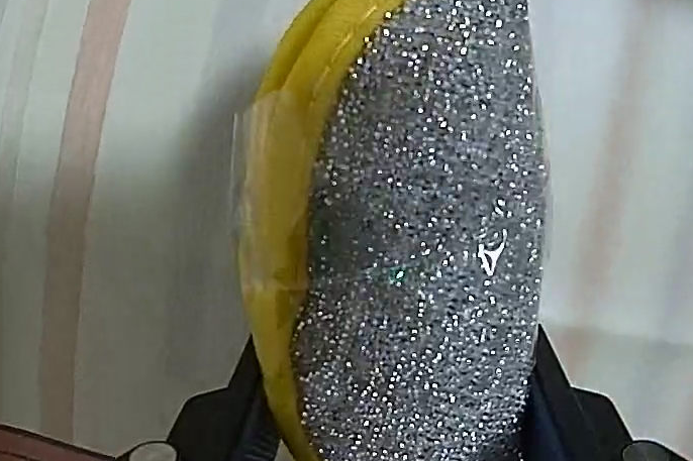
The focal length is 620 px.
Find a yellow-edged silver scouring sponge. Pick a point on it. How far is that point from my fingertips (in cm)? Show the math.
Where the fingertips would meet: at (392, 335), depth ≈ 13.1 cm
Yellow-edged silver scouring sponge: at (420, 271), depth ≈ 8.1 cm
Ahead = object depth − fingertip depth = 8.1 − 13.1 = -5.0 cm
Right of the fingertips ≈ 0.4 cm
Down from the fingertips ≈ -2.2 cm
Total distance = √(ahead² + right² + down²) = √((-5.0)² + 0.4² + (-2.2)²) = 5.5 cm
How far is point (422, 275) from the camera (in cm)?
8.1
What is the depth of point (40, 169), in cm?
16.8
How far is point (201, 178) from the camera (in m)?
0.17
